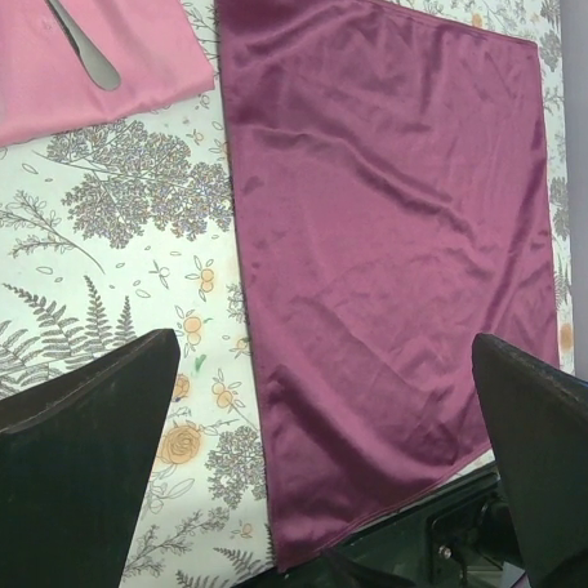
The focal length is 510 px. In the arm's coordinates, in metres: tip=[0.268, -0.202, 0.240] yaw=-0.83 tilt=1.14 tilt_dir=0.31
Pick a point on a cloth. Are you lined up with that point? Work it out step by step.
Cloth: at (384, 124)
Spot straight below the gripper: (90, 334)
Offset right in the picture ≈ 0.252 m
Offset up in the picture ≈ 0.200 m
Picture right, in the arm's axes = (cos(yaw), sin(yaw)) = (cos(-0.83), sin(-0.83)) = (0.675, -0.738)
Picture up, in the arm's axes = (-sin(yaw), cos(yaw)) = (0.738, 0.675)
Move = offset right * picture right + offset up * picture up = 0.252 * (0.675, -0.738) + 0.200 * (0.738, 0.675) = (0.318, -0.051) m
New position = tip + move = (0.268, -0.202) + (0.318, -0.051) = (0.586, -0.253) m
Length of the move = sqrt(0.318^2 + (-0.051)^2) = 0.322 m
Lined up (within 0.02 m)? 0.322 >= 0.02, so no
